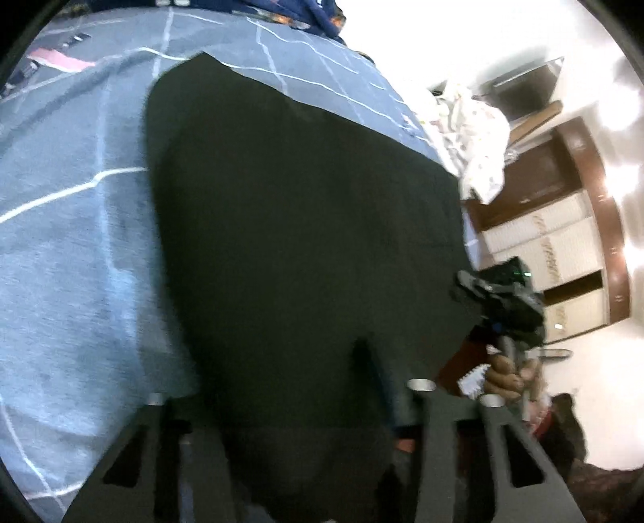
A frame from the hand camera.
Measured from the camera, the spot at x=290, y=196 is 13.0 cm away.
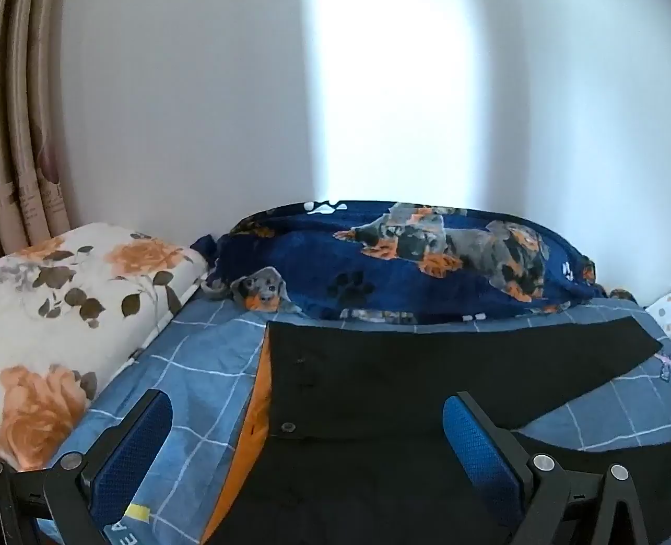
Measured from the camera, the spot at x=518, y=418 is 34.4 cm away.
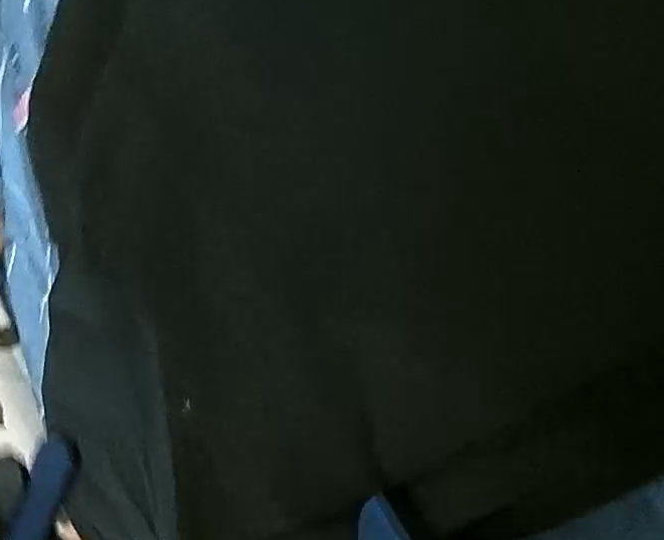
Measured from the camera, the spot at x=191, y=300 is 17.0 cm away.
